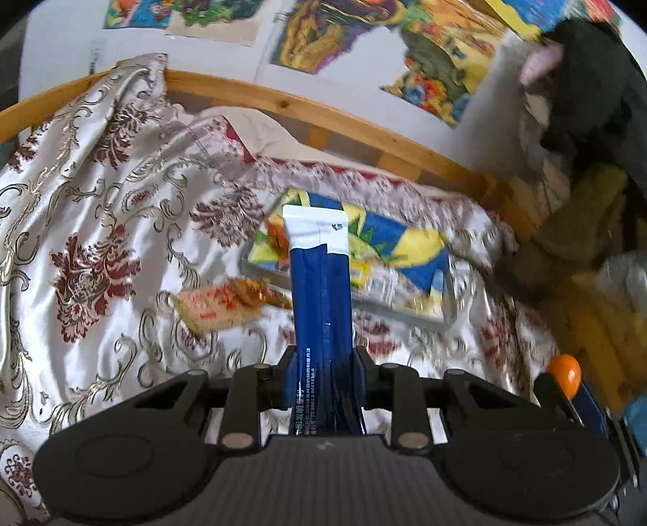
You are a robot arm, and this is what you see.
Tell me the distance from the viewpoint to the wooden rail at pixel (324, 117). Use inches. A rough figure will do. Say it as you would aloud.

Twenty-six inches

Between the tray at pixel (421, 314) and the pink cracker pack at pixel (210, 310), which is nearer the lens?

The pink cracker pack

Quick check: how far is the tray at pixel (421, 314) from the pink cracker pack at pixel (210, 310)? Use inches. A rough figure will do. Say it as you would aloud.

Twelve inches

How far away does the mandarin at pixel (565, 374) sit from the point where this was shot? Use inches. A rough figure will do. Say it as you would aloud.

Six inches

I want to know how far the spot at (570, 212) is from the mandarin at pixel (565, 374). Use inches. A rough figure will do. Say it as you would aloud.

Sixteen inches

